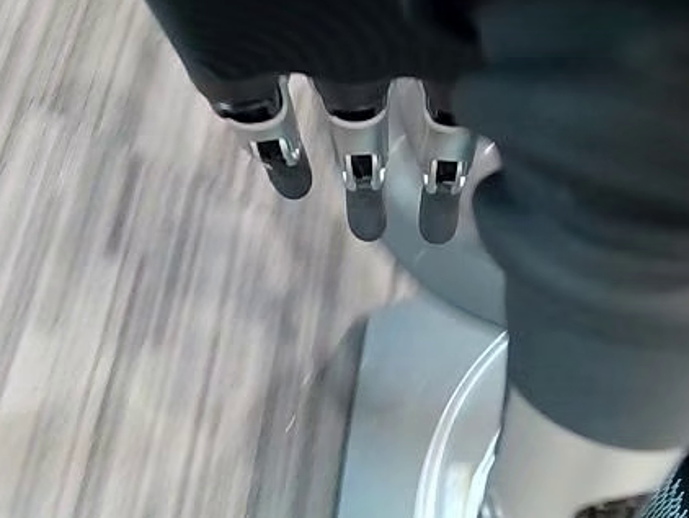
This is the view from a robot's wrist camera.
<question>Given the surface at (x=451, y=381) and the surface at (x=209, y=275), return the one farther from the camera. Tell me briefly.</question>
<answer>The surface at (x=209, y=275) is more distant.</answer>
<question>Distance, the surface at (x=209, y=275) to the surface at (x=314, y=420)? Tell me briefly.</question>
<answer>That's roughly 8.9 inches.</answer>
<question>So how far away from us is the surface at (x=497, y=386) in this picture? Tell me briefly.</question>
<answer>20.0 inches, roughly.</answer>
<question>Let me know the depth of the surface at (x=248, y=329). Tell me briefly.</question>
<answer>About 25.4 inches from the camera.</answer>
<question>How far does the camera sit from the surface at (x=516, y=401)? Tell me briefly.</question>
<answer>I'd estimate 3.4 inches.</answer>
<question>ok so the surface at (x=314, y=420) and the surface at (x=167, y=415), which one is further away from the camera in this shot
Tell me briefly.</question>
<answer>The surface at (x=314, y=420), I'd say.</answer>
